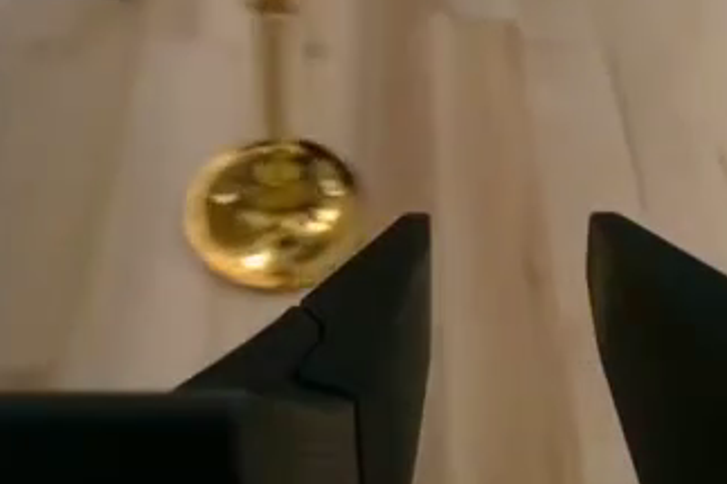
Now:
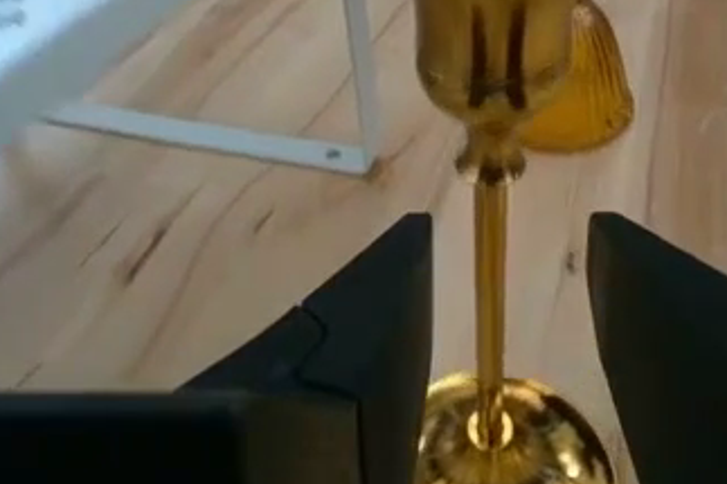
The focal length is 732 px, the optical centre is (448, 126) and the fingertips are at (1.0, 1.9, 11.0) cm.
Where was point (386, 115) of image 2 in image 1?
out of view
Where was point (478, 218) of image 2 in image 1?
[262, 41]
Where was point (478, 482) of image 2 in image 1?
[273, 205]
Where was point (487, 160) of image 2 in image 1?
[280, 11]
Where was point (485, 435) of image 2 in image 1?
[274, 176]
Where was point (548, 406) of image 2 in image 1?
[309, 150]
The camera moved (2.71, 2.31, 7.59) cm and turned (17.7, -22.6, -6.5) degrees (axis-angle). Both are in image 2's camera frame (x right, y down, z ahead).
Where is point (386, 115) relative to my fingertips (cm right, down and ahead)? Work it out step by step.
In image 1: out of view, so can't triangulate
Depth: about 35.5 cm
Right of the camera = (x - centre x) * depth / focal length = (386 - 448) * 35.5 / 732 = -3.0 cm
Down from the camera = (y - centre y) * depth / focal length = (115 - 126) * 35.5 / 732 = -0.5 cm
From the fingertips = (right, down, depth) - fingertips = (-3.0, -0.5, 35.5) - (1.0, 1.9, 11.0) = (-4.0, -2.4, 24.5) cm
Between the fingers? no
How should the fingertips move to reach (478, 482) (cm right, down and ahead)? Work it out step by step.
In image 1: (273, 205)
Lens distortion: small
With the camera's turn undone = (273, 205) rotated by (-17.7, 22.6, 6.5) degrees = (543, 443)
Shift in x = 543 - 478 = 65 px
Pixels from centre = 543 - 448 = 95 px
Depth = (focal length * move right - pixels from centre * move ahead) / shift = (732 * 2.71 - 95 * 7.59) / 65 = (1983.72 - 721.05) / 65 = 1262.67 / 65 = 19.4 cm
Right of the camera = (x - centre x) * depth / focal length = (478 - 448) * 19.4 / 732 = 0.8 cm
Down from the camera = (y - centre y) * depth / focal length = (482 - 126) * 19.4 / 732 = 9.4 cm
From the fingertips = (right, down, depth) - fingertips = (0.8, 9.4, 19.4) - (1.0, 1.9, 11.0) = (-0.2, 7.5, 8.4) cm
Between the fingers? no
